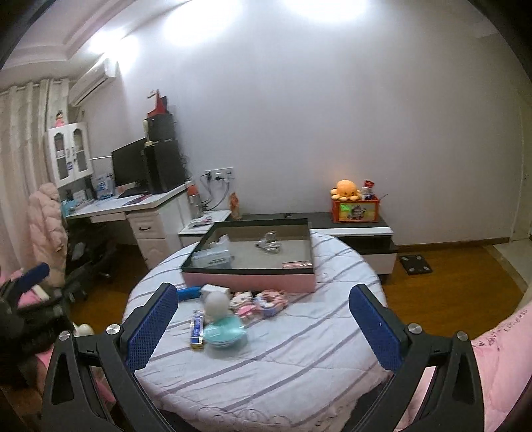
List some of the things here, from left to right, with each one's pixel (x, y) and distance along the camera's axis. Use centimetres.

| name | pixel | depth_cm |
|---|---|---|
| black computer monitor | [128, 162] | 146.3 |
| blue cylindrical object | [185, 294] | 38.9 |
| white ball | [216, 305] | 30.7 |
| large pink black box | [291, 270] | 36.7 |
| orange octopus plush | [346, 190] | 123.9 |
| black bathroom scale | [415, 264] | 132.5 |

